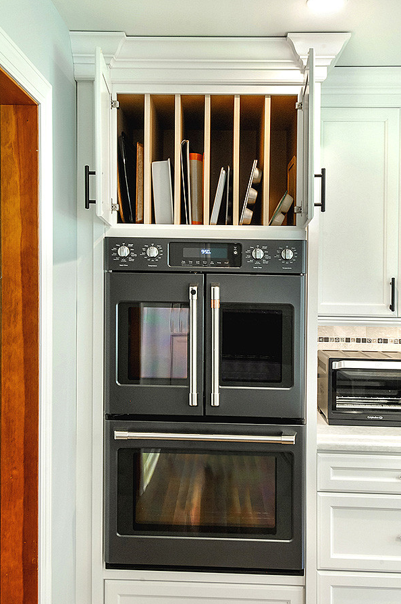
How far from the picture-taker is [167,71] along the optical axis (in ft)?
5.91

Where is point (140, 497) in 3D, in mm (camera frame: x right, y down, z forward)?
(-226, 733, 1843)

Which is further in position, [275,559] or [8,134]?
[275,559]

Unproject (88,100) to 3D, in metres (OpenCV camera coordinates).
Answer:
(-0.42, -0.75, 1.84)

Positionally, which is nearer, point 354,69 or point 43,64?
point 43,64

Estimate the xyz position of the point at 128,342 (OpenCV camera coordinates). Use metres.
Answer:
(-0.27, 0.15, 1.82)

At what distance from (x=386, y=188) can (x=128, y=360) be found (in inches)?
50.3

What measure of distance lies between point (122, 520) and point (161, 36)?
1.79 m

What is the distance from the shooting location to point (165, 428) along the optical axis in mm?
1830

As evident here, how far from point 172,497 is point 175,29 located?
170 centimetres

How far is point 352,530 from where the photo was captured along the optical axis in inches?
71.6

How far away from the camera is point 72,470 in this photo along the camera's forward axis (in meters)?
1.82

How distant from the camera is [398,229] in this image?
2.08 metres

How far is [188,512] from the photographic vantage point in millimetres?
1846

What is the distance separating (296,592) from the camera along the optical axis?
182 cm

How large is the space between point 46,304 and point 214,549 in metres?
1.09

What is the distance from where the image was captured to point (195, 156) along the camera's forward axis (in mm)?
1846

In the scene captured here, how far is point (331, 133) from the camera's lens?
6.80 ft

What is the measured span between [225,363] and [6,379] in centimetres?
76

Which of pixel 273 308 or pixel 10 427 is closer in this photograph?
pixel 10 427

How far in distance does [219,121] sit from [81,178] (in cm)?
67
